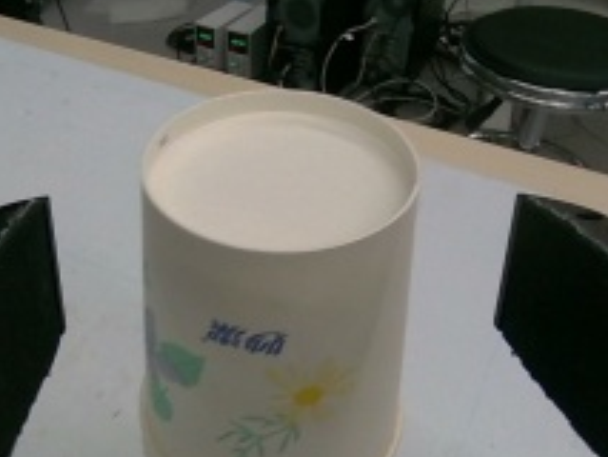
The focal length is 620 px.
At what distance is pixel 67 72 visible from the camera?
54.2 cm

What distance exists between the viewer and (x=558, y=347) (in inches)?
3.98

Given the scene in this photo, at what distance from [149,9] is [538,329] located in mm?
2416

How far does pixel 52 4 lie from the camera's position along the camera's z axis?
230.6cm

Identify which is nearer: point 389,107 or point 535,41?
point 535,41

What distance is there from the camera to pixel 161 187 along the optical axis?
0.395 feet

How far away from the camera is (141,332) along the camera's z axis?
323 mm

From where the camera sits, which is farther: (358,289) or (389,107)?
(389,107)

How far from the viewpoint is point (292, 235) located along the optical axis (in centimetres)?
11.6

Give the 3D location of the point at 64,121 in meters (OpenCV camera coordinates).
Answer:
(-0.191, -0.086, 0.481)

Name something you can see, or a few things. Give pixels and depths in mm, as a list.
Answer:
- top cup (278, 298): 113 mm

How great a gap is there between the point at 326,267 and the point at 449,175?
350 millimetres

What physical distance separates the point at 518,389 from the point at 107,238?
0.247 meters

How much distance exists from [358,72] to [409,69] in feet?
0.481

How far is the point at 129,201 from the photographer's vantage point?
0.407 meters

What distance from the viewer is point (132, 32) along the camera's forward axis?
7.054 feet

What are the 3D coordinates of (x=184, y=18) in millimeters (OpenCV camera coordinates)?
(-436, -752, 2241)

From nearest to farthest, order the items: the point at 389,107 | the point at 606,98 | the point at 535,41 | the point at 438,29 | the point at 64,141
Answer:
the point at 64,141 → the point at 606,98 → the point at 535,41 → the point at 389,107 → the point at 438,29
